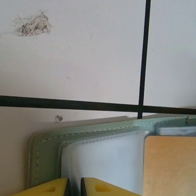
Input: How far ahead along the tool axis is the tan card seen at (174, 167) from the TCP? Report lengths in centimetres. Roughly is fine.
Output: 2
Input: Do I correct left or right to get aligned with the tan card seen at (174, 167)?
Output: right
